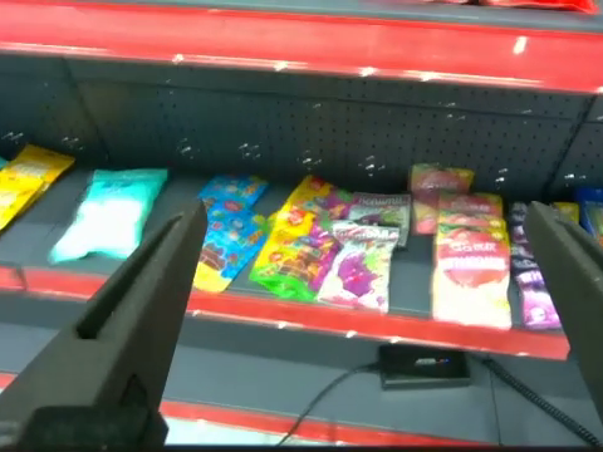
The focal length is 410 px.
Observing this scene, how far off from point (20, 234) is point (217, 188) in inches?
13.54

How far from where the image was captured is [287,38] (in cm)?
32.2

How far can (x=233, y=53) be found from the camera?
334 millimetres

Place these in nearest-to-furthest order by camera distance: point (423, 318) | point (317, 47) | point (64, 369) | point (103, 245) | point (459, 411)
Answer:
point (64, 369), point (317, 47), point (423, 318), point (103, 245), point (459, 411)

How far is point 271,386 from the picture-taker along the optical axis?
915 millimetres

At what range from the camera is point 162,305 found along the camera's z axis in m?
0.102

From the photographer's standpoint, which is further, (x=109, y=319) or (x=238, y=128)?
(x=238, y=128)

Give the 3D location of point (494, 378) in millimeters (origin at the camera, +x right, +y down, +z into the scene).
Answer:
(437, 346, 900)

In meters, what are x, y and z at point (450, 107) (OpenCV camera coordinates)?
(0.241, -0.191, 0.657)

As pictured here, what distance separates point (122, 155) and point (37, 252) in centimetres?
24.1

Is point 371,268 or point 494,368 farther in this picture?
point 494,368

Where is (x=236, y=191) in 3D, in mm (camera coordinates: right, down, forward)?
(-113, -60, 758)

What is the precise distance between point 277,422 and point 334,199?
0.494 m

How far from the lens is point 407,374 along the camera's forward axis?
0.879 m

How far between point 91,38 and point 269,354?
758 millimetres

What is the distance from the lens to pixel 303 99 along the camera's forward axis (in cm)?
70.1

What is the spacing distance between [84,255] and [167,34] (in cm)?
48.7

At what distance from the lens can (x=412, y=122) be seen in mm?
690

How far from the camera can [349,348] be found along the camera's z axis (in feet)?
3.150

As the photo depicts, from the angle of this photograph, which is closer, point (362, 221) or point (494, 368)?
point (362, 221)

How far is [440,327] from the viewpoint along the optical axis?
58.6 cm

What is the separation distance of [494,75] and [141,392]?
311mm

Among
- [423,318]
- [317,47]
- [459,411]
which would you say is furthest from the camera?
[459,411]
